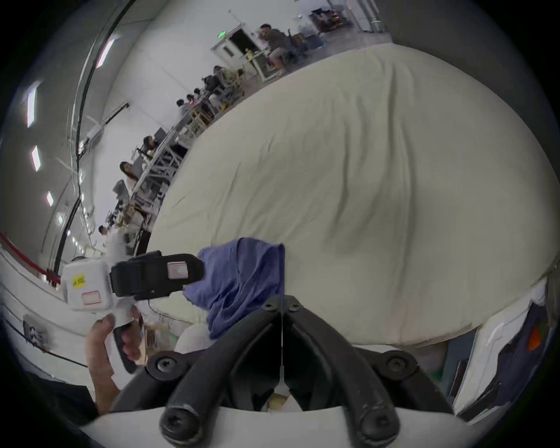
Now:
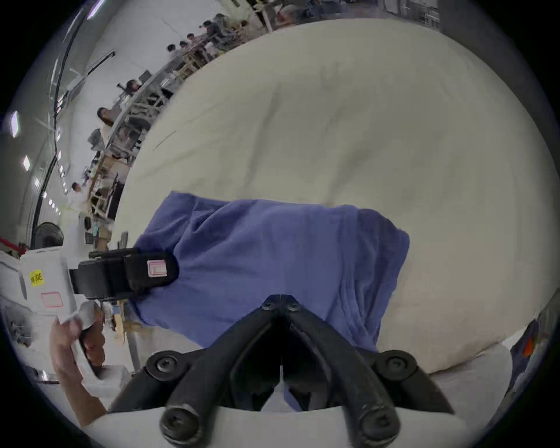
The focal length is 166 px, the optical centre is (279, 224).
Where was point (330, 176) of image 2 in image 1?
[243, 227]
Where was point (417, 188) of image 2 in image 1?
[280, 225]
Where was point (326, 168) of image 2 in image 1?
[242, 223]
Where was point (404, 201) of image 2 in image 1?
[272, 234]
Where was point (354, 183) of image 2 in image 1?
[251, 229]
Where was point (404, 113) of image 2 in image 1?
[288, 174]
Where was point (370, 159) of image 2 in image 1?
[260, 214]
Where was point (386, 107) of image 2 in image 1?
[278, 174]
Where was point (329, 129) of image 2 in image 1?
[247, 199]
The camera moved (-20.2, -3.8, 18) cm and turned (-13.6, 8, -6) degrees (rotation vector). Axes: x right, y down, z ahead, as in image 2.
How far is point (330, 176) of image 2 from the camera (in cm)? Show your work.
In image 1: (243, 227)
Lens distortion: small
Without the rotation = (243, 227) rotated by (13.6, -8, 6) degrees = (218, 181)
Parallax in x = 218 - 330 = -112 px
Pixels from centre = 218 - 279 = -61 px
Depth = (focal length * move right - pixels from centre * move ahead) / parallax = (166 * (-20.2) - (-61) * 18) / (-112) = (-3353.2 - (-1098)) / (-112) = -2255.2 / (-112) = 20.1 cm
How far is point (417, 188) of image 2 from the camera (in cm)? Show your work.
In image 1: (280, 225)
Lens distortion: too large to triangulate
Depth by eye ~ 14.7 cm
